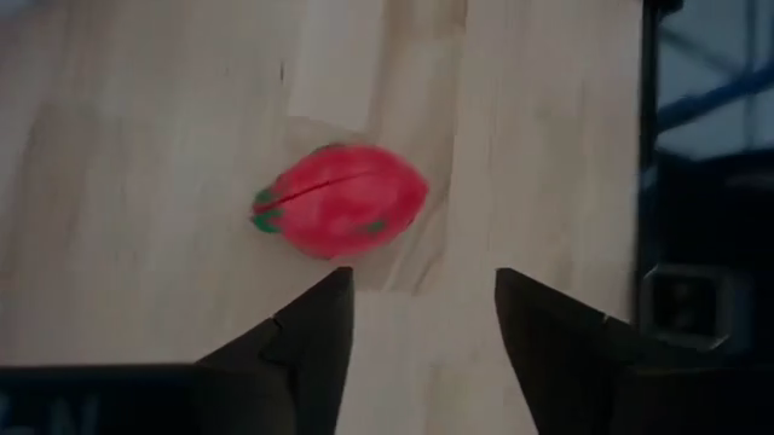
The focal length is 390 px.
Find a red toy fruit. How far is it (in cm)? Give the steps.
Pixel: (342, 201)
Opposite edges: (289, 240), (401, 160)
Apparent span = √((401 − 289)² + (240 − 160)²) = 138 px
True span ≈ 5.5 cm
Distance from the camera = focal length × true span ÷ apparent span = 390 × 5.5 ÷ 138 = 15.5 cm
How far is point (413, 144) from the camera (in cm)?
21.2
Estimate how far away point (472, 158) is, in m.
0.23
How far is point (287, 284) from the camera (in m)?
0.18
